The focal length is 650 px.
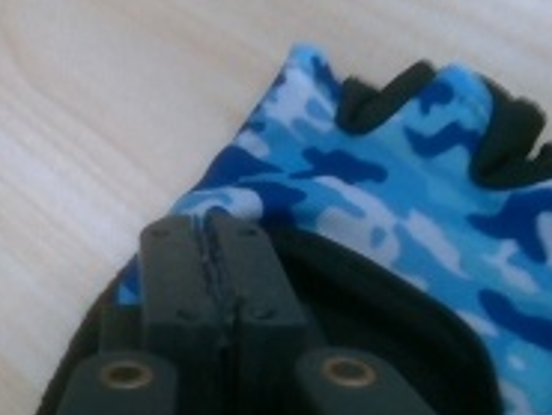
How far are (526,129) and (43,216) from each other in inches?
3.57

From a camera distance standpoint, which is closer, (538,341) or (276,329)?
(276,329)

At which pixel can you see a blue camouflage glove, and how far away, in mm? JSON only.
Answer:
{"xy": [460, 225], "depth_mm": 107}

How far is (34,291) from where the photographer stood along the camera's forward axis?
122 millimetres

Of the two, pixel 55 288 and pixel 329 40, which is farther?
pixel 329 40

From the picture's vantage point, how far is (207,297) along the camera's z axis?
0.267 feet

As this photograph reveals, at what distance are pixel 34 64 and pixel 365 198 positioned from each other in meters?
0.084

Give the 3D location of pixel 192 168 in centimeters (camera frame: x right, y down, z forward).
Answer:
(-1.8, -0.8, 13.7)

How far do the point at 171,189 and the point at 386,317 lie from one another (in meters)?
0.055

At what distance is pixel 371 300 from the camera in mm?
99

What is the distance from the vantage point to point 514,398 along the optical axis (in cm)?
9.7

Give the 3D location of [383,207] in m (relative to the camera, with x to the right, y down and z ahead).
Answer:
(0.016, 0.000, 0.110)

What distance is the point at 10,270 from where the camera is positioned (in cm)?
12.3

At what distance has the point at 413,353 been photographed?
0.323ft

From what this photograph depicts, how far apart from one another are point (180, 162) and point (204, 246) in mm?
47

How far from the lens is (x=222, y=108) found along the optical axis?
14.4cm

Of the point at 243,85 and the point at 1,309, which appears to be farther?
the point at 243,85

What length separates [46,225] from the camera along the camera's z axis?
0.128 metres
